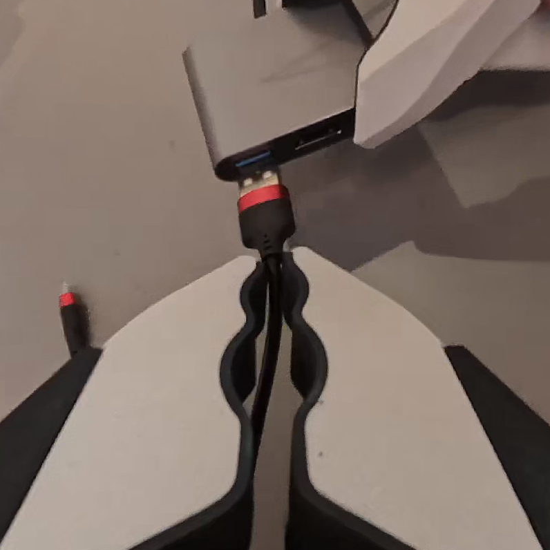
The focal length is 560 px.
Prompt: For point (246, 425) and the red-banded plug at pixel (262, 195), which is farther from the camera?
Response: The red-banded plug at pixel (262, 195).

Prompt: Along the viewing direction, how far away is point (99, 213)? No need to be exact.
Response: 0.25 meters.

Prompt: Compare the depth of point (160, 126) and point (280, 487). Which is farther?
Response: Point (160, 126).

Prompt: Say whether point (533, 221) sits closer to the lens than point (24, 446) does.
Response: No.

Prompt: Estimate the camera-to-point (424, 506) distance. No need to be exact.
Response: 0.07 meters.

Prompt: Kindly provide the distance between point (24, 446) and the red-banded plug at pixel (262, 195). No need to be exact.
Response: 0.09 meters.

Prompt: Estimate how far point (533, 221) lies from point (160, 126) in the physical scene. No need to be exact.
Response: 0.16 meters.

